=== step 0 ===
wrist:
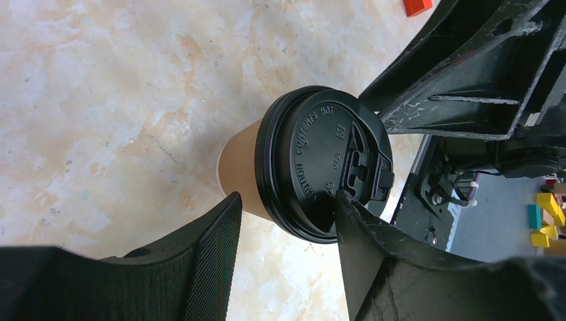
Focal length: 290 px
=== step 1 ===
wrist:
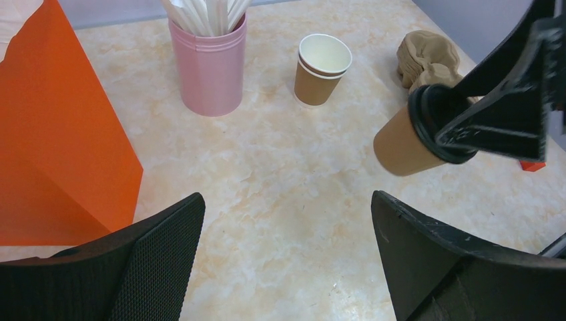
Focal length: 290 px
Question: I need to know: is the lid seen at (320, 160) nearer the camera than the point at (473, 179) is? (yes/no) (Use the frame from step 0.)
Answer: yes

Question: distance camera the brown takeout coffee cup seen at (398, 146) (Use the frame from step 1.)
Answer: The brown takeout coffee cup seen at (398, 146) sits about 31.4 centimetres away.

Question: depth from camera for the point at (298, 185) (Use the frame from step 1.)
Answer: Around 45.3 centimetres.

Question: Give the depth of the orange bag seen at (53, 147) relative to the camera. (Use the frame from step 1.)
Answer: 20.4 centimetres or so.

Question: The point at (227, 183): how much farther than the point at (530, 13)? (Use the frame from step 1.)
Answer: The point at (227, 183) is farther by 19.6 centimetres.

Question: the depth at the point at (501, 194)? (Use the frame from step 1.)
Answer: Approximately 52.0 centimetres.

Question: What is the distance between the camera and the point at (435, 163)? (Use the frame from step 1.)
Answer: About 30.1 centimetres from the camera.

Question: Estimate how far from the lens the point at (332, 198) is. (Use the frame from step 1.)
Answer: 45.3 centimetres or so.

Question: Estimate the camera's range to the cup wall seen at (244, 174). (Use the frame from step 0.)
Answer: 15.8 centimetres.

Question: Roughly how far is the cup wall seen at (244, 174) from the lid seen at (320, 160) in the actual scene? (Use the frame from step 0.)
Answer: They're about 4.3 centimetres apart.

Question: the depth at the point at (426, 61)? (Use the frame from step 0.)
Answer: It's 18.9 centimetres away.

